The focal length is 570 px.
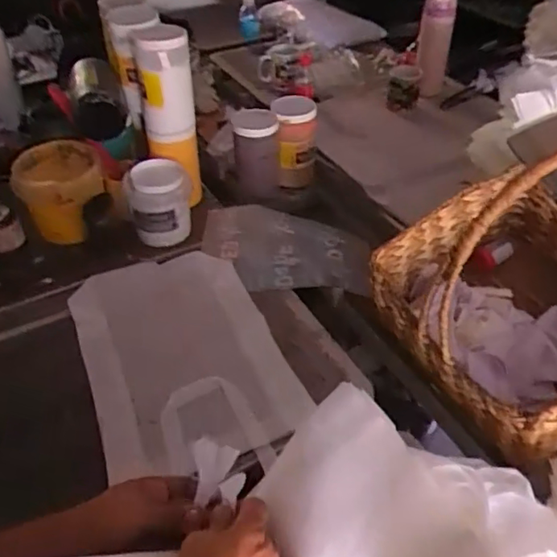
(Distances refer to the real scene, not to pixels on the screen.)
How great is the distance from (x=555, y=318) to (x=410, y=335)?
0.759ft

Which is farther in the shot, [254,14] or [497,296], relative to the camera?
[254,14]

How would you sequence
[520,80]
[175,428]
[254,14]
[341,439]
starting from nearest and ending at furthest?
[341,439], [175,428], [520,80], [254,14]

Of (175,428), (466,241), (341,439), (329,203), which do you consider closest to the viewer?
(341,439)

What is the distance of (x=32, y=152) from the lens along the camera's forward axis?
103.8 centimetres

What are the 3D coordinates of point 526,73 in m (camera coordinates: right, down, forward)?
(0.485, -0.401, 1.110)

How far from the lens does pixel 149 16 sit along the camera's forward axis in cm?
102.3

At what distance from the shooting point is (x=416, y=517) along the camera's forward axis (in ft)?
1.520

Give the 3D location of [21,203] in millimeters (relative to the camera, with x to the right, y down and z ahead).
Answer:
(-472, -138, 1039)

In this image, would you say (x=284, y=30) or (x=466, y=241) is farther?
(x=284, y=30)

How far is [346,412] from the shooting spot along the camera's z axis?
1.662 feet

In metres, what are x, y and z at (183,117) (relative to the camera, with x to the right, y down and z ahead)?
(-0.177, -0.302, 1.060)

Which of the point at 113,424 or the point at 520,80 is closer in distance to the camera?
the point at 113,424

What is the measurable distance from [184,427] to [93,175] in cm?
50.3

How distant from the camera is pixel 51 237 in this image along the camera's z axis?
107.4 cm

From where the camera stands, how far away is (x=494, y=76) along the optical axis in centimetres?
263.7

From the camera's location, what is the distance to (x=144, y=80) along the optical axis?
0.988 meters

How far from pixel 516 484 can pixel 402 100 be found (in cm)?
112.8

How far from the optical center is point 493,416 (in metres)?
0.721

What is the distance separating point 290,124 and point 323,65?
1.723 ft

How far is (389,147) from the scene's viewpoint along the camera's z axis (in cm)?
131.6

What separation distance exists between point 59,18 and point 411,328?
1.892 meters

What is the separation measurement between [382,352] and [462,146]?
602 mm
